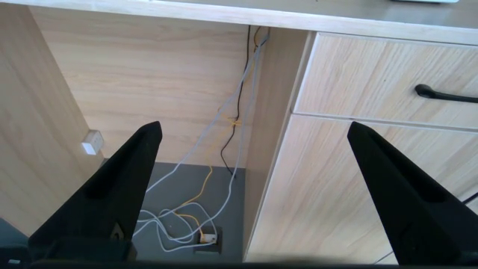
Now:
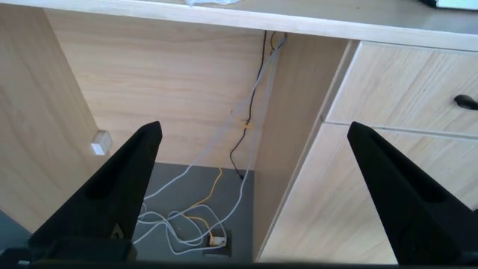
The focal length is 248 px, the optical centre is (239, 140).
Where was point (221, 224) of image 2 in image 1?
[211, 221]
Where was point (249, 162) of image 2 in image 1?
[238, 160]
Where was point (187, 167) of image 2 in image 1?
[175, 165]
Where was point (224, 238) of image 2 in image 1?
[214, 235]
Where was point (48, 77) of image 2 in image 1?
[35, 76]
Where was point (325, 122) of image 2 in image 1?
[293, 113]
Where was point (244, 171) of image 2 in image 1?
[233, 169]
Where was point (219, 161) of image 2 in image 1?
[210, 159]
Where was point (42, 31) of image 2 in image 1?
[27, 30]
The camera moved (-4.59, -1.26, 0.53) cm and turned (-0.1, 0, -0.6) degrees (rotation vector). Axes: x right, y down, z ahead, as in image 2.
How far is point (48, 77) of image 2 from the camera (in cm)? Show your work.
Match in image 1: (35, 76)
Lens distortion: small
Without the rotation = (35, 76) rotated by (0.1, 0, 0.6) degrees = (36, 73)
Shift in x = 36 - 48 = -12 px
Pixels from centre = 36 - 239 = -203 px
Depth = (focal length × move right - pixels from centre × move ahead) / shift = (248 × (-4.59) - (-203) × 0.53) / (-12) = (-1138.32 - (-107.59)) / (-12) = -1030.73 / (-12) = 85.9 cm
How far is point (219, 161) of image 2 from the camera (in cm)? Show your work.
Match in image 1: (210, 159)
Lens distortion: small
Without the rotation = (210, 159) rotated by (0.1, 0, 0.6) degrees = (210, 158)
Shift in x = 210 - 219 = -9 px, too small to triangulate
Depth ≈ 130.4 cm
